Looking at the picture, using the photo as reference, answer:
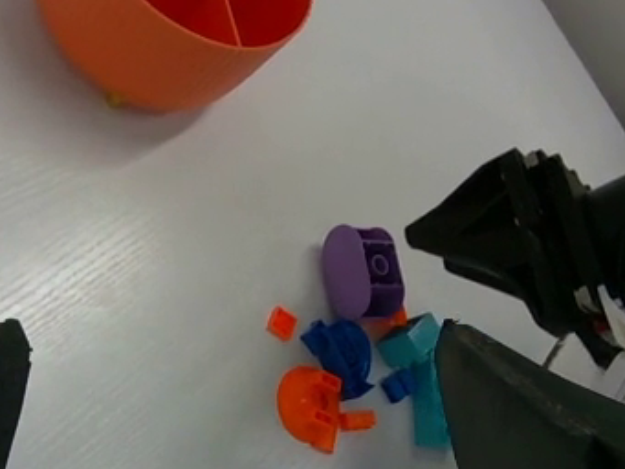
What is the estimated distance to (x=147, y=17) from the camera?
0.350 metres

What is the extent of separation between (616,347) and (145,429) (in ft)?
0.778

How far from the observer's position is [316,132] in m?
0.531

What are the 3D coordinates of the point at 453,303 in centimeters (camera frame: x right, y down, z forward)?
(10.8, 5.3, 56.1)

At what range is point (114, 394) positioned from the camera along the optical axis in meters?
0.364

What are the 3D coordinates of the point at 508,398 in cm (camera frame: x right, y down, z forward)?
(2.9, 2.5, 10.9)

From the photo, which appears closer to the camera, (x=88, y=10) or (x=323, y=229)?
(x=88, y=10)

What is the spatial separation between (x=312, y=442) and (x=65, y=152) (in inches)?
8.76

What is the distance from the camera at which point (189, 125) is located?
18.03 inches

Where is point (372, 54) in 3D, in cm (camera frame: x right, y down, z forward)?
(4.9, -15.1, 61.0)

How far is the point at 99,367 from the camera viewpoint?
36.4 cm

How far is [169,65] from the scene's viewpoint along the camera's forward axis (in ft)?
1.233

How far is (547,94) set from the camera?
2.558 ft

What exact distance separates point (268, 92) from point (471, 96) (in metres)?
0.247

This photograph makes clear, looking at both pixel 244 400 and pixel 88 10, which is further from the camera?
pixel 244 400

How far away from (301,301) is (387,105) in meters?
0.209

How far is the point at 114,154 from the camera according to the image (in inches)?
16.34

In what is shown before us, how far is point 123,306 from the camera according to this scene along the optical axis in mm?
385

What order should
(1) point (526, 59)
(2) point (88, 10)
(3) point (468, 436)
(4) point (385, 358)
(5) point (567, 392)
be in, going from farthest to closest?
1. (1) point (526, 59)
2. (4) point (385, 358)
3. (2) point (88, 10)
4. (3) point (468, 436)
5. (5) point (567, 392)

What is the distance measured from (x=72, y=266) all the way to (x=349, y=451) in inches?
8.07

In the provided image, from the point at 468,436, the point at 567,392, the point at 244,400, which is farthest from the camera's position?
the point at 244,400

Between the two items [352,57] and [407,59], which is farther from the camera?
[407,59]

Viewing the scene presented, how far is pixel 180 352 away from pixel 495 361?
0.984 feet
